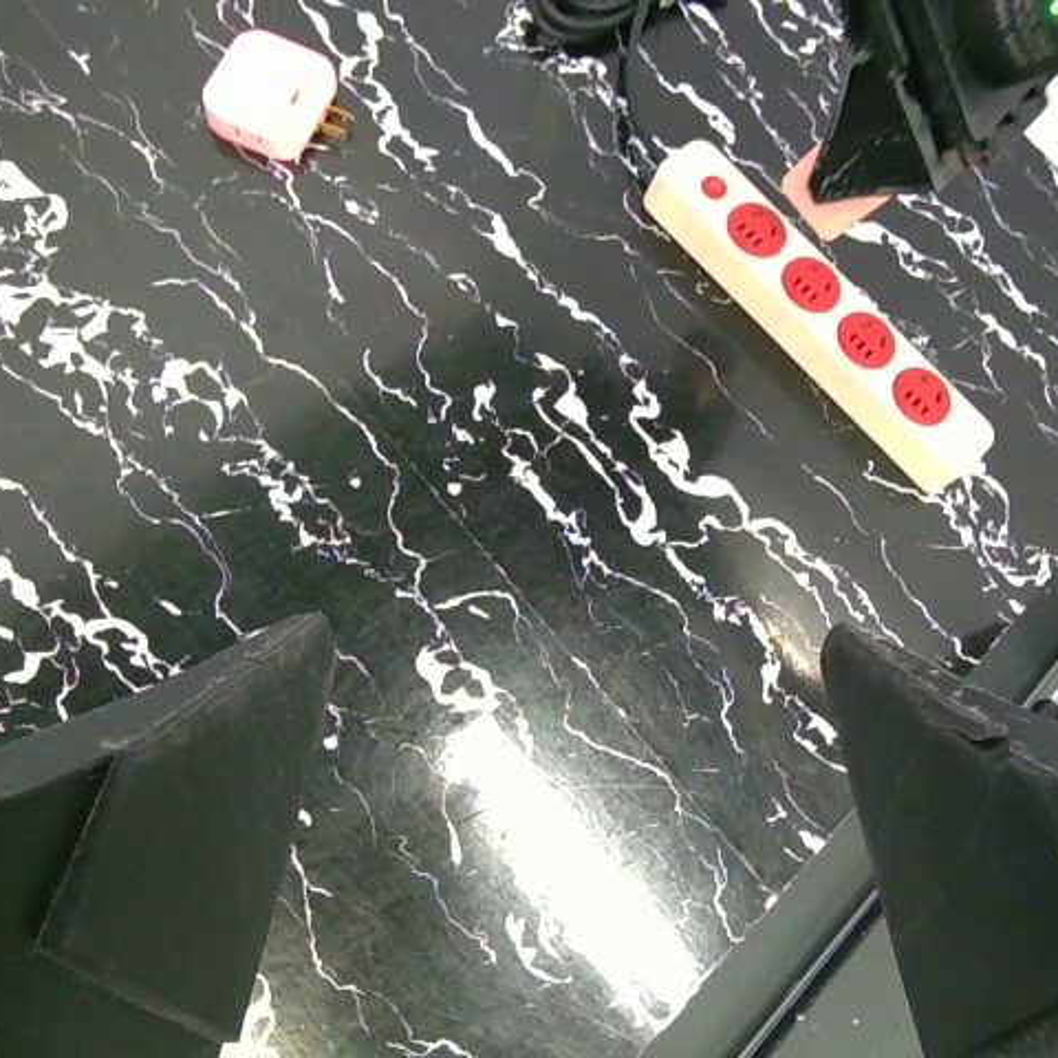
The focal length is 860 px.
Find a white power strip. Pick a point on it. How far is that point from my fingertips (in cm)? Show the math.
Where the fingertips would meet: at (578, 648), depth ≈ 14.9 cm
White power strip: at (706, 203), depth ≈ 49.3 cm
Ahead = object depth − fingertip depth = 49.3 − 14.9 = 34.4 cm
Right of the fingertips ≈ 6.9 cm
Down from the fingertips ≈ -21.1 cm
Total distance = √(ahead² + right² + down²) = √(34.4² + 6.9² + (-21.1)²) = 40.9 cm
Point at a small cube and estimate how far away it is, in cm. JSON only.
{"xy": [270, 89], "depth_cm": 46.0}
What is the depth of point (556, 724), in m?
0.413
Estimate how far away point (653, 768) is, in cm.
41.8
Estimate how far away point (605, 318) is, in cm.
48.7
